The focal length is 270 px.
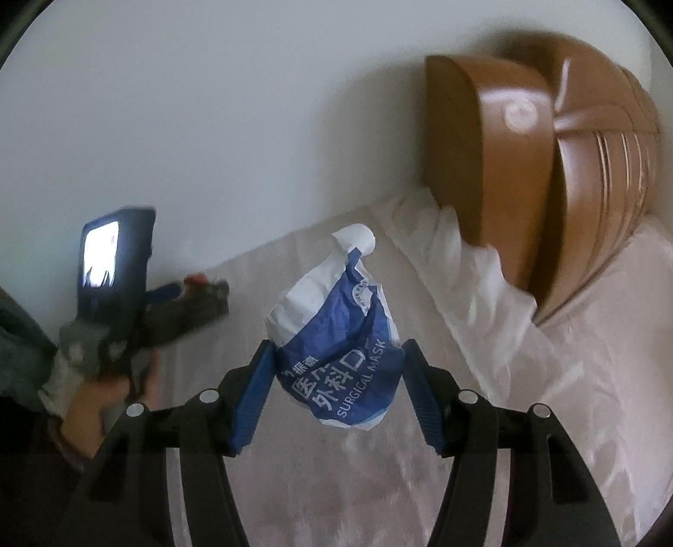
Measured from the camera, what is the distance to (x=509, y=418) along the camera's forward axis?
0.217 ft

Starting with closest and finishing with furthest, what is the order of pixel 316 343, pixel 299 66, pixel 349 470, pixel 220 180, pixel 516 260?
pixel 316 343
pixel 349 470
pixel 299 66
pixel 220 180
pixel 516 260

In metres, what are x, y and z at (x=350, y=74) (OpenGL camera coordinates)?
(0.015, 0.206, -0.219)

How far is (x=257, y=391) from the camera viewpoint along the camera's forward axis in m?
0.09

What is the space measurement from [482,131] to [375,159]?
0.14 m

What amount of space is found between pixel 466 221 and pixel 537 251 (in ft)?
0.49

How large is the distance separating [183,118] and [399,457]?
1.160 feet

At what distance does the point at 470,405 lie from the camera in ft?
0.23

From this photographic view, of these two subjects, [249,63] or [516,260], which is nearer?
[249,63]

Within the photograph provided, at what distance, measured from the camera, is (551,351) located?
159mm

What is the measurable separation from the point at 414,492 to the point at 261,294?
23.1 centimetres

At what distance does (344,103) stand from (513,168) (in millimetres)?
187

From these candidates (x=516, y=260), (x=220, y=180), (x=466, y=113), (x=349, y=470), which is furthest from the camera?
(x=516, y=260)

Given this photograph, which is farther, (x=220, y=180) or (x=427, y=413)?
(x=220, y=180)

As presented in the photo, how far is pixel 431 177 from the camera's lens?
0.952 feet

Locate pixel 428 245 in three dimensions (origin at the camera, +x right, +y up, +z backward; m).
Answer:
(0.094, 0.029, -0.261)

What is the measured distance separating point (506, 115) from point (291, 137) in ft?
0.72

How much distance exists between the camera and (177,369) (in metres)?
0.23

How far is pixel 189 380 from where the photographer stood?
0.709ft

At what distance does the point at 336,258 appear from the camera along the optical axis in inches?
5.17

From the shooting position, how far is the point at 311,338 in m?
0.11

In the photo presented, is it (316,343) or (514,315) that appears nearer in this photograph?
(316,343)

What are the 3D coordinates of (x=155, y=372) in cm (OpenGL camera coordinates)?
(-15.6, -8.4, -17.8)
